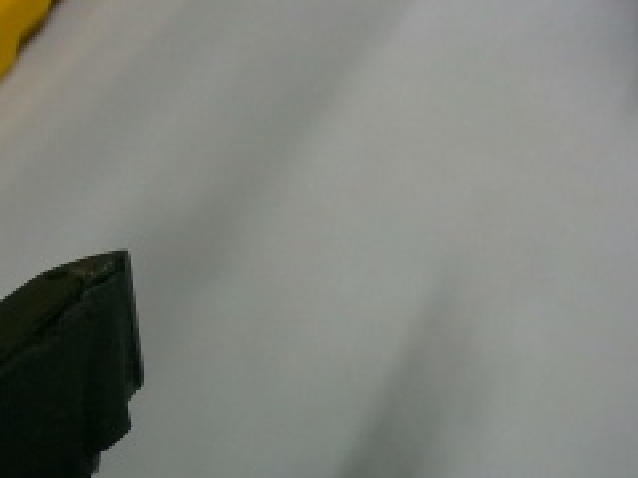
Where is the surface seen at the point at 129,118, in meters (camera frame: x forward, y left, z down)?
(0.238, 0.074, -0.047)

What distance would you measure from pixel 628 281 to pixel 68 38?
24.9cm

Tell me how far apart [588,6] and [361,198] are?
16.3cm

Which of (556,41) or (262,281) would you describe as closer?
(262,281)

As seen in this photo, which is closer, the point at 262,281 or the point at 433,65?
the point at 262,281

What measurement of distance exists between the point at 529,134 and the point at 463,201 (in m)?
0.047

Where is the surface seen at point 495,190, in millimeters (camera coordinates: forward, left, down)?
(227, -71, -19)

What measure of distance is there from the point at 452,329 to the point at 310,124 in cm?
10.2

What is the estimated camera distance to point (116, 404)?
0.083 meters

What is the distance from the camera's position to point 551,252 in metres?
0.214

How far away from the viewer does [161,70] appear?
0.822 ft

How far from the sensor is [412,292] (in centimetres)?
20.6

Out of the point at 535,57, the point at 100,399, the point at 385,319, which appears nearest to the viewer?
the point at 100,399

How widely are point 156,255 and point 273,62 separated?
10.0 cm

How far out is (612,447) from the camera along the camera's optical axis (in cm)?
18.1

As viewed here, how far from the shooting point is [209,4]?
0.884 ft

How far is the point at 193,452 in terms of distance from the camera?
180 mm

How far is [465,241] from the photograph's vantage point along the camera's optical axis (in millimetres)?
216

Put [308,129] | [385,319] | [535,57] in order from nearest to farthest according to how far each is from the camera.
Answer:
1. [385,319]
2. [308,129]
3. [535,57]

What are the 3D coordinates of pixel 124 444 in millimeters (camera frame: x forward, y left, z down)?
(181, 59, 63)

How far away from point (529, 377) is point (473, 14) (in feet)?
0.572

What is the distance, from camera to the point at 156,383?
18.9cm

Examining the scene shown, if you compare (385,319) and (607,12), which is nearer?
(385,319)
